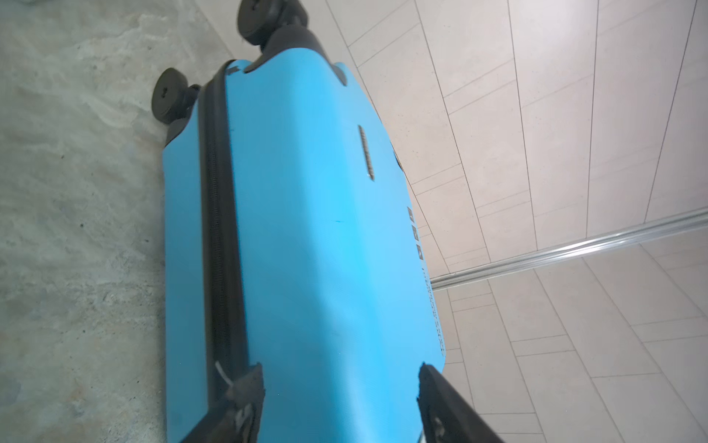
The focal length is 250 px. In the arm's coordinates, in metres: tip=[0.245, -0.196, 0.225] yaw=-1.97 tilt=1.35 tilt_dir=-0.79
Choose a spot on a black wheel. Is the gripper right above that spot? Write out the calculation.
Black wheel: pixel (173, 96)
Spot straight below the gripper: (82, 410)
Offset right in the image: about -0.073 m, ignoring height (the point only appears right of the landing spot because of the viewpoint)
Offset up in the image: about 0.278 m
Image right, in the arm's axes = (cos(yaw), sin(yaw)) = (cos(-1.97), sin(-1.97)) = (-0.389, -0.921)
Image up, in the arm's axes = (-sin(yaw), cos(yaw)) = (0.921, -0.389)
Move = offset right * image right + offset up * image up = -0.073 * (-0.389, -0.921) + 0.278 * (0.921, -0.389) = (0.284, -0.041) m
Goal = tip + move = (0.245, -0.196) + (0.284, -0.041) = (0.529, -0.237) m
Length of the move = sqrt(0.284^2 + (-0.041)^2) = 0.287 m
Lined up (within 0.02 m)? 0.287 >= 0.02, so no
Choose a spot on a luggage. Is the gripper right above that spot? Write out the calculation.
Luggage: pixel (298, 292)
Spot straight below the gripper: (82, 410)
Offset right in the image: about 0.014 m
Offset up in the image: about 0.047 m
Image right, in the arm's axes = (cos(yaw), sin(yaw)) = (cos(-1.97), sin(-1.97)) = (-0.389, -0.921)
Image up, in the arm's axes = (-sin(yaw), cos(yaw)) = (0.921, -0.389)
Move = offset right * image right + offset up * image up = 0.014 * (-0.389, -0.921) + 0.047 * (0.921, -0.389) = (0.038, -0.031) m
Goal = tip + move = (0.245, -0.196) + (0.038, -0.031) = (0.283, -0.227) m
Length of the move = sqrt(0.038^2 + (-0.031)^2) = 0.049 m
Lined up (within 0.02 m)? 0.049 >= 0.02, so no
